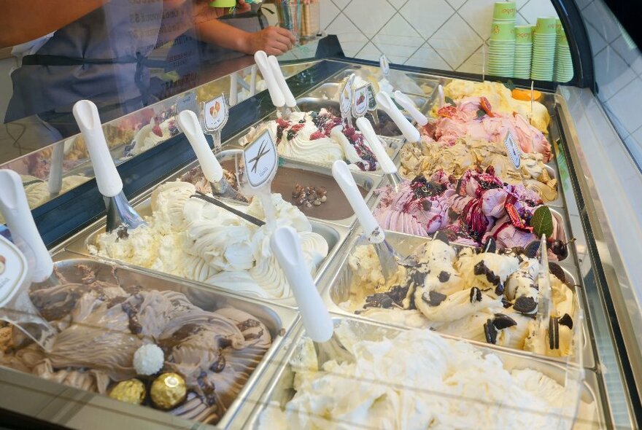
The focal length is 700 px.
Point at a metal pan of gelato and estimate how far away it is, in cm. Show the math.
Pixel: (211, 242)
Opposite edges: (71, 237), (334, 253)
Span in the image = √((334 - 71)² + (253 - 237)²) = 263 px
Real span ≈ 35.1 cm
Distance from the camera = focal length · real span / span in the image = 700 · 35.1 / 263 = 93.4 cm
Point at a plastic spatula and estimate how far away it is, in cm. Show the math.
Pixel: (104, 168)
Opposite edges: (81, 100), (128, 228)
Span in the image = √((128 - 81)² + (228 - 100)²) = 136 px
Real span ≈ 17.7 cm
Distance from the camera = focal length · real span / span in the image = 700 · 17.7 / 136 = 91.1 cm
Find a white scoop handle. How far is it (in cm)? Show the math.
Pixel: (302, 283)
Opposite edges: (279, 228), (325, 340)
Span in the image = √((325 - 279)² + (340 - 228)²) = 121 px
Real span ≈ 11.5 cm
Distance from the camera = focal length · real span / span in the image = 700 · 11.5 / 121 = 66.5 cm
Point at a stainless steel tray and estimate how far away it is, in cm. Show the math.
Pixel: (144, 209)
Opposite edges: (68, 240), (337, 251)
Span in the image = √((337 - 68)² + (251 - 240)²) = 269 px
Real span ≈ 38.3 cm
Distance from the camera = focal length · real span / span in the image = 700 · 38.3 / 269 = 99.7 cm
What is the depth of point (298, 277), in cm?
65.7
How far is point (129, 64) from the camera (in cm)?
126.1
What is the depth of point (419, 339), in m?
0.74
